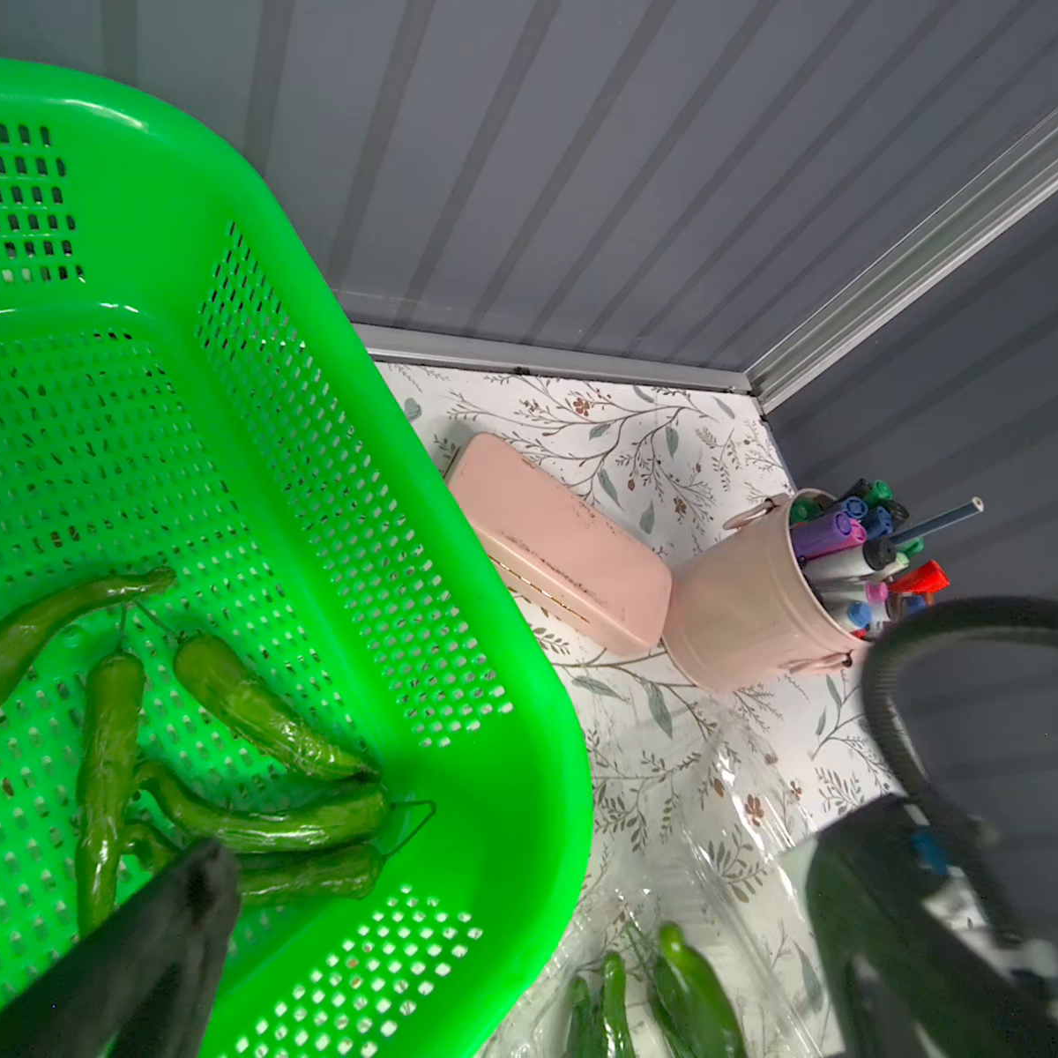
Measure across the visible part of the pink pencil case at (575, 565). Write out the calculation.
Physical span ≈ 16.3 cm
Edges: (447, 470), (661, 629)
Span in the image = √((661 − 447)² + (629 − 470)²) = 267 px
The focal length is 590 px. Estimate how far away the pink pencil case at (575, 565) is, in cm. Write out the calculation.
Distance from the camera = focal length × physical span / span in the image = 590 × 16.3 / 267 = 36.0 cm
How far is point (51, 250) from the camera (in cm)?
28.1
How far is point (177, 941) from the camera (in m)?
0.080
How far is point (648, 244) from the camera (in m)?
0.438
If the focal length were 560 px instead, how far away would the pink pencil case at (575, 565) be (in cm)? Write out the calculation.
Distance from the camera = focal length × physical span / span in the image = 560 × 16.3 / 267 = 34.2 cm
